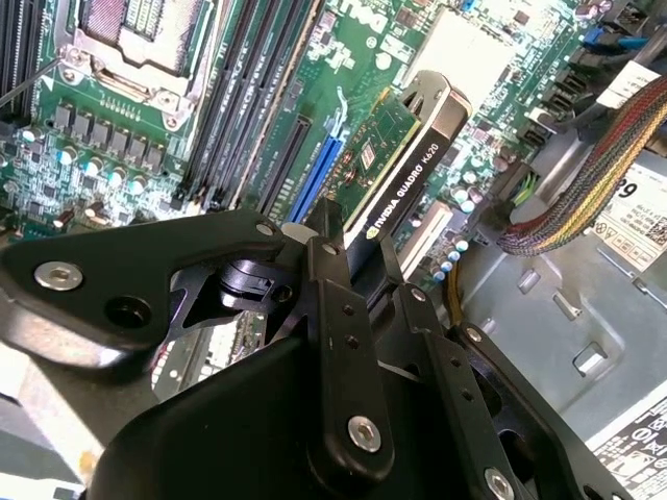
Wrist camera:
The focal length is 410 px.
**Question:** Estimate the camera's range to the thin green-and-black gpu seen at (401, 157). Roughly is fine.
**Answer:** ~12 centimetres

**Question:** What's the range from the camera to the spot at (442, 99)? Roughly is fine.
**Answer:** ~12 centimetres

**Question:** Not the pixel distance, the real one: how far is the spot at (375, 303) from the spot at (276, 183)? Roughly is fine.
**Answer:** ~14 centimetres

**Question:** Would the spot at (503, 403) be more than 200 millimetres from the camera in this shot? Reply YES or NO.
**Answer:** NO

